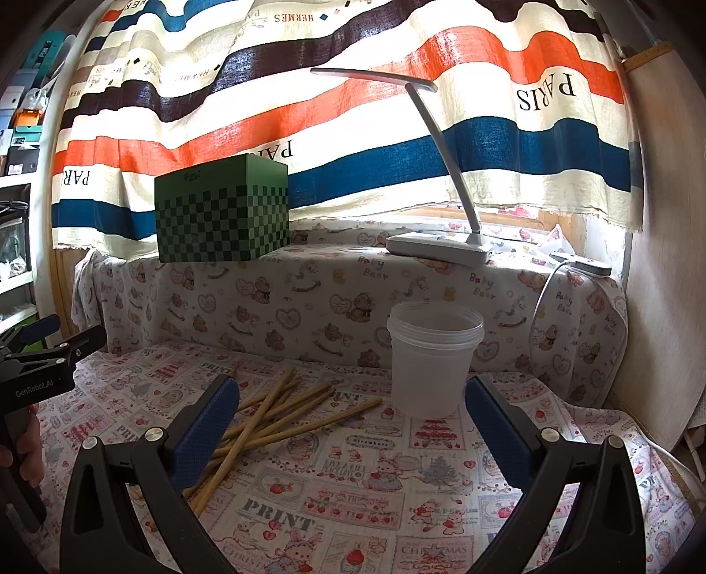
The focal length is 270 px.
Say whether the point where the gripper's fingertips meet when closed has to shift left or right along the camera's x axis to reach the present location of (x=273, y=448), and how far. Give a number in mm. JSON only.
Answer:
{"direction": "left", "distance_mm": 73}

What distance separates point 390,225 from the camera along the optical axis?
0.407 meters

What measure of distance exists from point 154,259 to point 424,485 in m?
0.487

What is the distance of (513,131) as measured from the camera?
0.233 m

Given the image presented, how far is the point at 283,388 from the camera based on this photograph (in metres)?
0.294

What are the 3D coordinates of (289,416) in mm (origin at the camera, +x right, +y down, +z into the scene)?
(-64, 119, 249)

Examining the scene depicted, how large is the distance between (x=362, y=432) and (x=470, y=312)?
17.1cm

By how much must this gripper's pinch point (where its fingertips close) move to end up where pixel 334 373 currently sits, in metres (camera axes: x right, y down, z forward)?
(-0.025, 0.061, 0.211)

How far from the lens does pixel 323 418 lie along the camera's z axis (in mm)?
254

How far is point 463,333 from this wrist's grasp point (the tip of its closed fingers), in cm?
13.0

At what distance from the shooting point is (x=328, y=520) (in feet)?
0.466

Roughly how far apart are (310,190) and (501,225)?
330 millimetres

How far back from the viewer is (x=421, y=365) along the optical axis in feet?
0.762

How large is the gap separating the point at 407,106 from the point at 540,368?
0.427 metres

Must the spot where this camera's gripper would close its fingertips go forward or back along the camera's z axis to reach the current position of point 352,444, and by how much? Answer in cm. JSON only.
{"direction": "forward", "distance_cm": 9.2}

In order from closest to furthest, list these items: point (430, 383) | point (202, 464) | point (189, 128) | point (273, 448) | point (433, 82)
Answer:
point (202, 464) → point (273, 448) → point (430, 383) → point (433, 82) → point (189, 128)

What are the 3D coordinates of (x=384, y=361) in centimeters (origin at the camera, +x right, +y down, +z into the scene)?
(4.1, 8.3, 34.8)

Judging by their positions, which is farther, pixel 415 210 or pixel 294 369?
pixel 415 210

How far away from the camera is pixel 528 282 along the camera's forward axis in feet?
0.927

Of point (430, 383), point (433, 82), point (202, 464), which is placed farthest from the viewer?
point (433, 82)

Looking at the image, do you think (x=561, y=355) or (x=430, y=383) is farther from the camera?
(x=561, y=355)

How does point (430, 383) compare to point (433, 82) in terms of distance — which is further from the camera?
point (433, 82)

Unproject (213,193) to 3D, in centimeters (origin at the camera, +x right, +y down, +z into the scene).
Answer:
(-17.3, -13.0, 28.8)

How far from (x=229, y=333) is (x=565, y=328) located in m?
0.480

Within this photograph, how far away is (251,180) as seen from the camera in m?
0.288

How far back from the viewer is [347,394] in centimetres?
30.0

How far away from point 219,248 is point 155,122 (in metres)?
0.317
